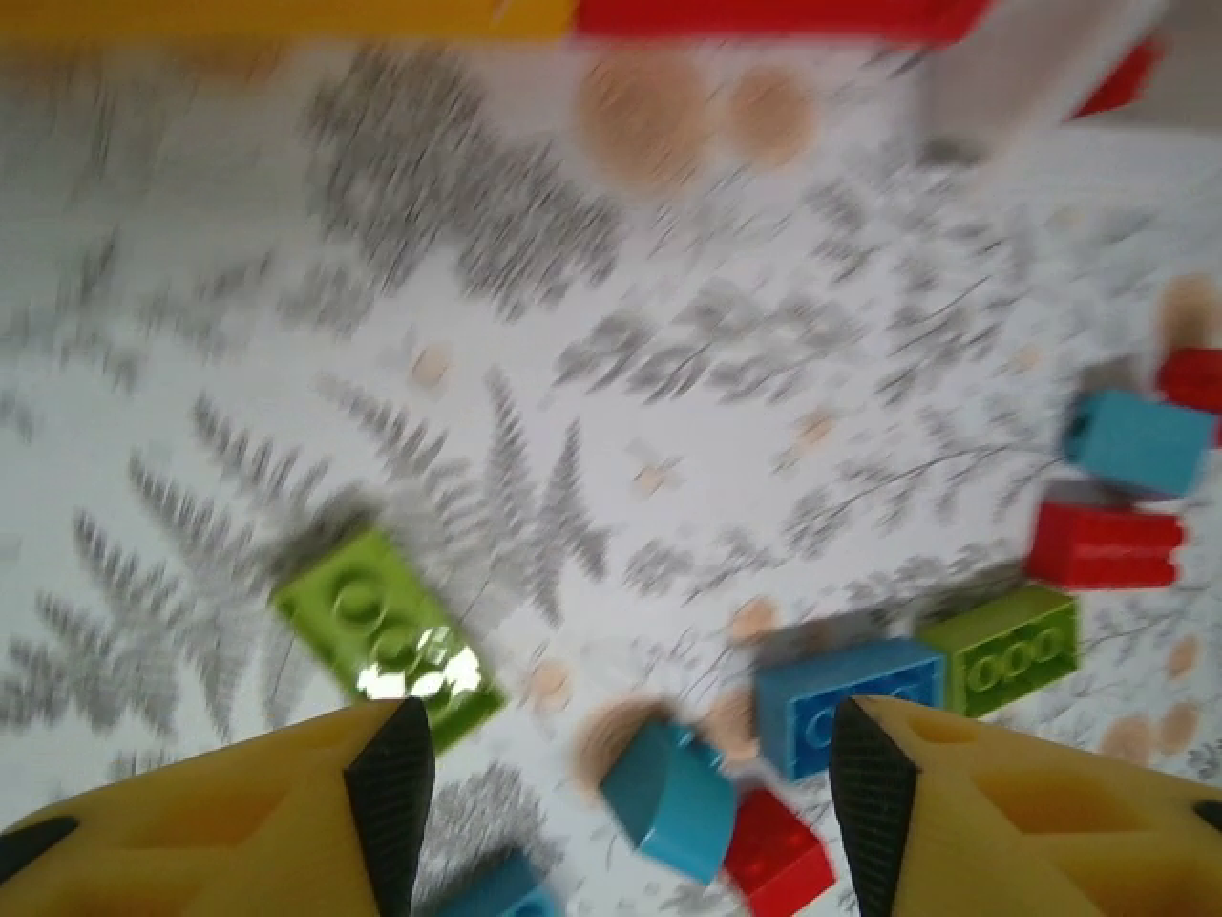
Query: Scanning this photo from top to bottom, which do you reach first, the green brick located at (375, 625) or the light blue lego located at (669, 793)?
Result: The green brick
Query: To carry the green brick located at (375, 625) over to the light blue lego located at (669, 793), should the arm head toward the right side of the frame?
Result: Yes
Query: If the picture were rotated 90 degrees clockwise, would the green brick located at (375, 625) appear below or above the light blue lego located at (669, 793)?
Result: Above
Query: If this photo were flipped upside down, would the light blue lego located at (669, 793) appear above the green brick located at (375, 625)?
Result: Yes
